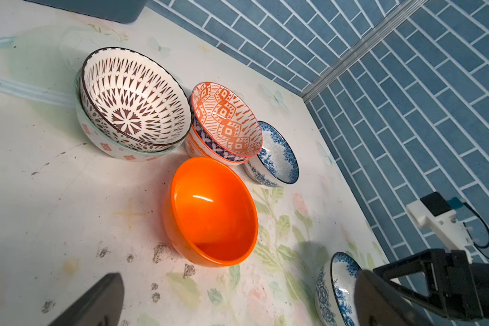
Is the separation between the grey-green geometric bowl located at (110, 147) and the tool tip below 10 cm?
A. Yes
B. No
B

